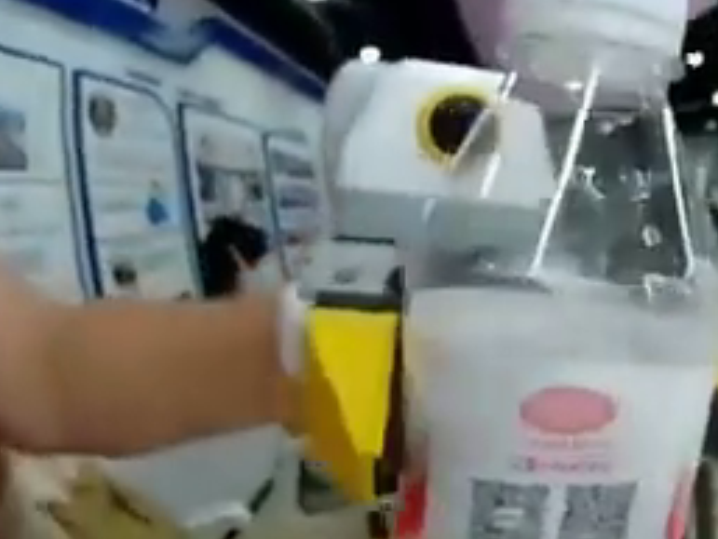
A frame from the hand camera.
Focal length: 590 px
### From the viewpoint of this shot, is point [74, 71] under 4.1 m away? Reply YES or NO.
YES

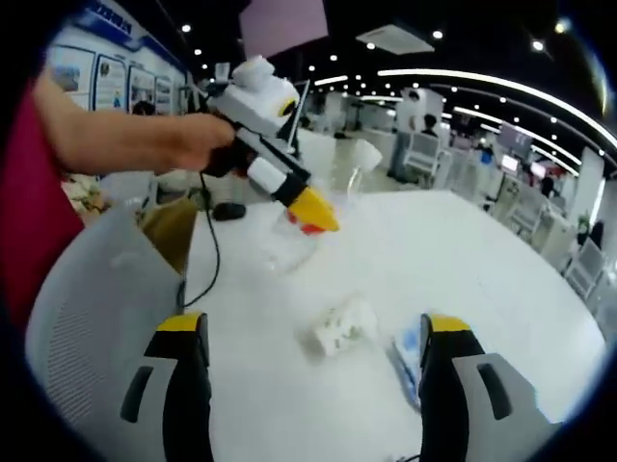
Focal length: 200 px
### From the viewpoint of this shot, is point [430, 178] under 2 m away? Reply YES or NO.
NO

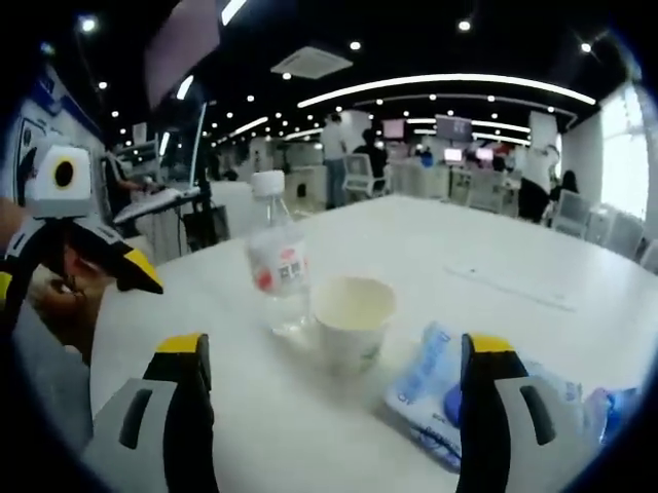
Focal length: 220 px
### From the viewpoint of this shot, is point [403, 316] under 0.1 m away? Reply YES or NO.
NO

